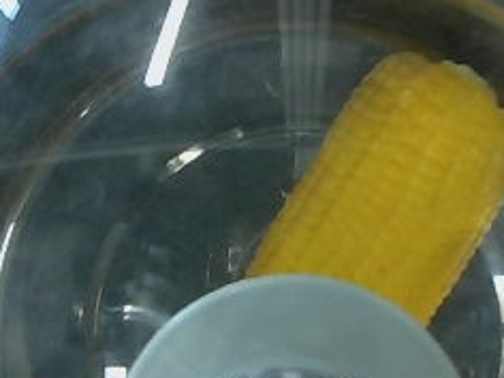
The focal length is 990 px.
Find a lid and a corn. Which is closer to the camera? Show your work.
Lid: pixel (69, 152), depth ~ 28.5 cm
Corn: pixel (394, 210), depth ~ 25.4 cm
Depths: 25.4 < 28.5
Closer: corn
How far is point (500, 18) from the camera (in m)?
0.237
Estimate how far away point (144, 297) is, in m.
0.308
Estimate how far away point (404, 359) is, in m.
0.177
